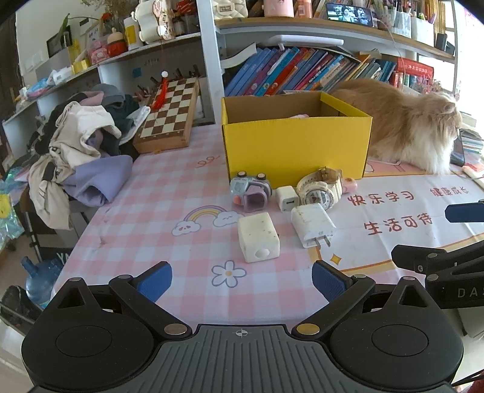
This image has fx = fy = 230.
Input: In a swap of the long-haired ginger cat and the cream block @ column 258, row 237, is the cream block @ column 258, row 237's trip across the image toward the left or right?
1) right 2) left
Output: 1
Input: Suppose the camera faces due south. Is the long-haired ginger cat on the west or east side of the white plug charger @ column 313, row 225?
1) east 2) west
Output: 2
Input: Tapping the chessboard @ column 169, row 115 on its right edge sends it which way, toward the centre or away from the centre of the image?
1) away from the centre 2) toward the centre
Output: 1
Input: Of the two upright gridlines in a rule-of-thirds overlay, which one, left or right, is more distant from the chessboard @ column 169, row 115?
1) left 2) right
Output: 2
